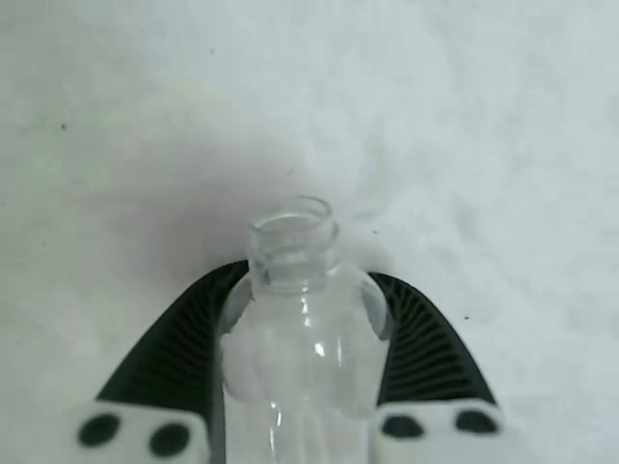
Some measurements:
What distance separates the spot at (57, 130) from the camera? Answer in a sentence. The estimated depth of the spot at (57, 130) from the camera is 4.8 inches.
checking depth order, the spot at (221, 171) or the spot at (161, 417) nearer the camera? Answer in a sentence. Looking at the spot at (221, 171) and the spot at (161, 417), the camera sits closer to the spot at (161, 417).
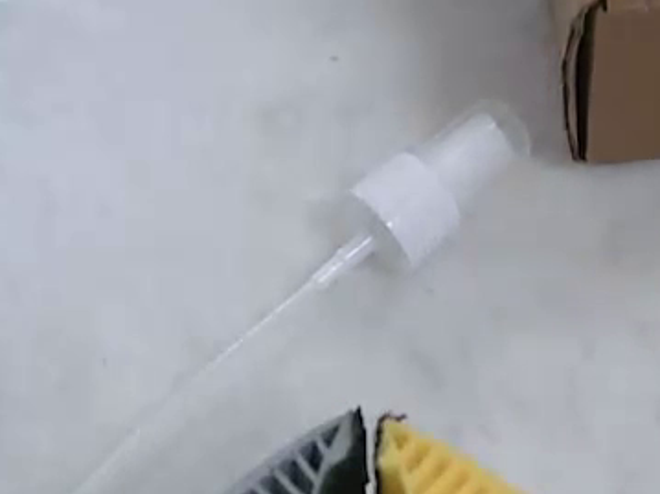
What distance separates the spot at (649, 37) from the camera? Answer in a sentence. The estimated depth of the spot at (649, 37) from the camera is 6.3 inches.
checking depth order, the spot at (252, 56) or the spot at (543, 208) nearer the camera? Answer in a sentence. Looking at the spot at (252, 56) and the spot at (543, 208), the camera sits closer to the spot at (543, 208).
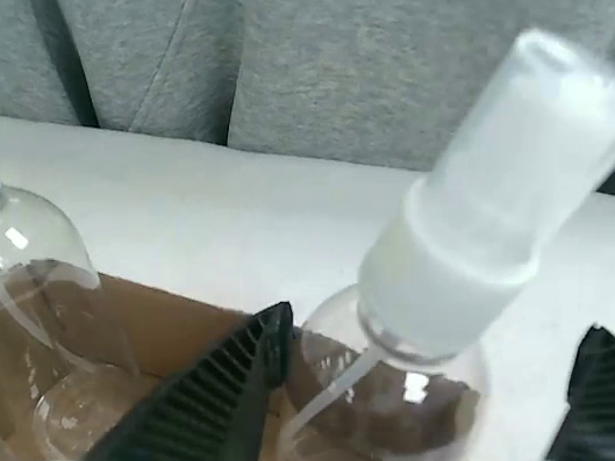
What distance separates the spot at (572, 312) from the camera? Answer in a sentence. The estimated depth of the spot at (572, 312) from the camera is 9.2 inches.
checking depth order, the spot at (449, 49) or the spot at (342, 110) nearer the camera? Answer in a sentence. Looking at the spot at (449, 49) and the spot at (342, 110), the camera sits closer to the spot at (449, 49).
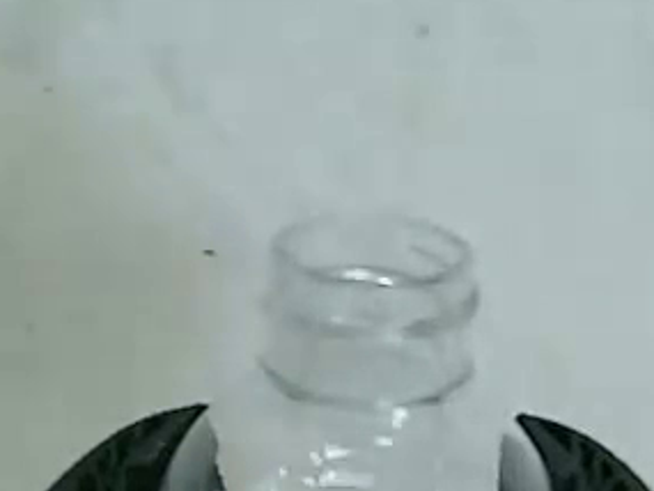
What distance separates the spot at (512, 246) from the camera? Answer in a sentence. The estimated depth of the spot at (512, 246) from the camera is 7.4 inches.
